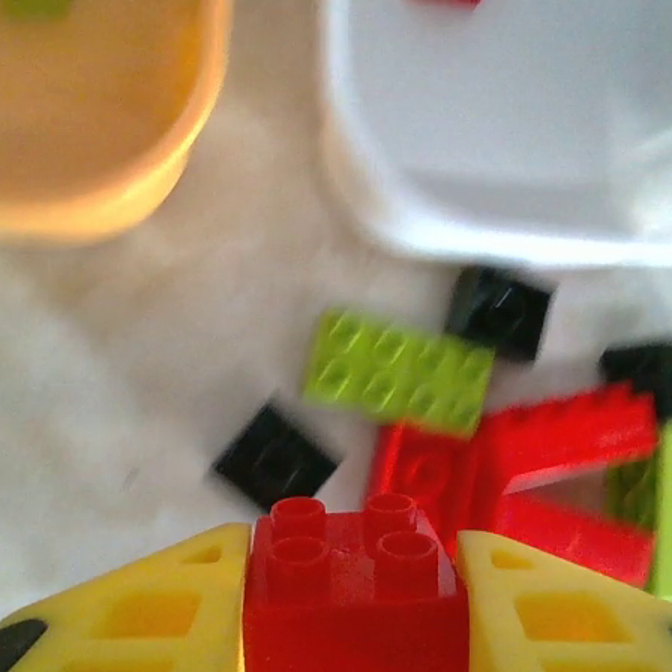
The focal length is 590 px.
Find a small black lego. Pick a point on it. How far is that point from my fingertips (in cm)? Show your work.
Where the fingertips would meet: at (356, 562), depth: about 9.4 cm
Small black lego: at (275, 455), depth: about 18.9 cm
Ahead = object depth - fingertip depth = 18.9 - 9.4 = 9.5 cm
Right of the fingertips: about -2.5 cm
Down from the fingertips: about 0.0 cm
Total distance = sqrt(ahead^2 + right^2 + down^2) = sqrt(9.5^2 + (-2.5)^2 + 0.0^2) = 9.8 cm
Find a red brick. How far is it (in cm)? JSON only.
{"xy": [354, 581], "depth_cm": 8.2}
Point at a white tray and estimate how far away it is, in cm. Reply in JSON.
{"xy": [564, 146], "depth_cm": 25.1}
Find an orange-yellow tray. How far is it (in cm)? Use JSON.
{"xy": [45, 134], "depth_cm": 20.0}
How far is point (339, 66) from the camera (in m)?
0.161
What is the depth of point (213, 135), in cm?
21.7
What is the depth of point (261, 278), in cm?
21.6
